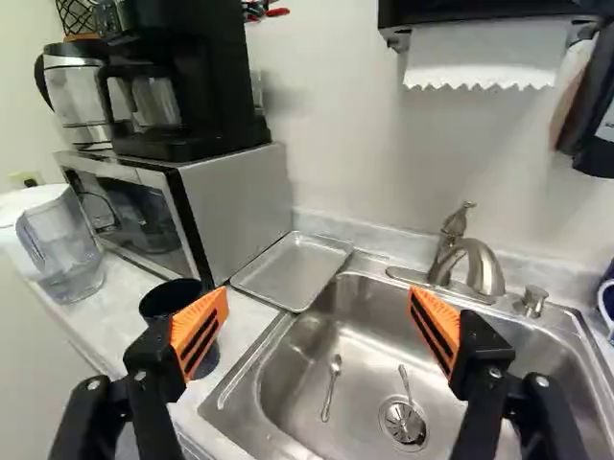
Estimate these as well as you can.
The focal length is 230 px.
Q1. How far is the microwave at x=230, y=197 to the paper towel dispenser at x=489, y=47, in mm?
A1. 526 millimetres

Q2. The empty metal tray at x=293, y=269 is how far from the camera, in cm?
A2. 67.0 centimetres

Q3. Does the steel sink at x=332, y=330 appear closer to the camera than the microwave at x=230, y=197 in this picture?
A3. no

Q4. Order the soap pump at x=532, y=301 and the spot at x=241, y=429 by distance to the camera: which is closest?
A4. the spot at x=241, y=429

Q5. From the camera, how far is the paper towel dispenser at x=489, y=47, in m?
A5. 0.308 metres

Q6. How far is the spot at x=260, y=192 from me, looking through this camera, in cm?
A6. 62.2 centimetres

